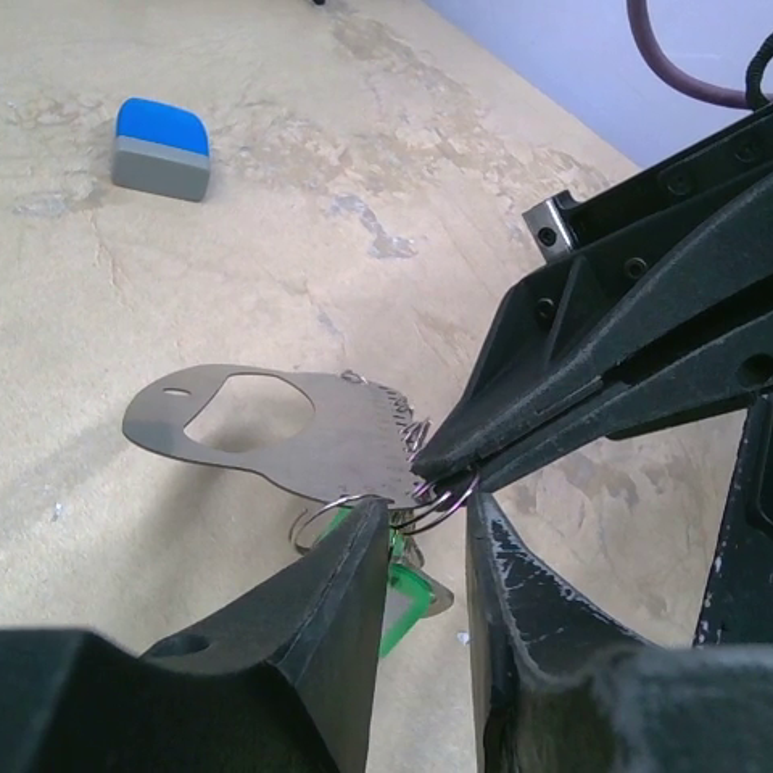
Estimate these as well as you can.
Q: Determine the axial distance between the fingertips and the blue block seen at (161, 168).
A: Around 22.1 cm.
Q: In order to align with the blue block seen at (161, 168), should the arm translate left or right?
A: Left.
